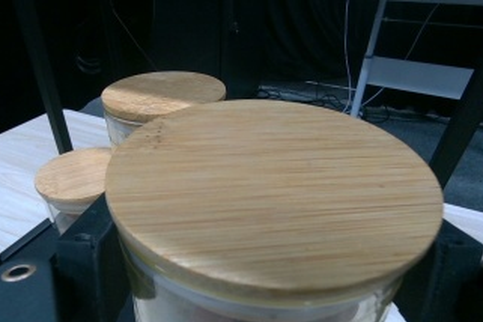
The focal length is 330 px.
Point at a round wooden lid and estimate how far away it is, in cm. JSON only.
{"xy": [274, 202], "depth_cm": 6.6}
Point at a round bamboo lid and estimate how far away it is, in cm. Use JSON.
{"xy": [71, 176], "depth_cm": 22.3}
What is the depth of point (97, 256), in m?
0.066
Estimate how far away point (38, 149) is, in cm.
45.4
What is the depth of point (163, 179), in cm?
7.1
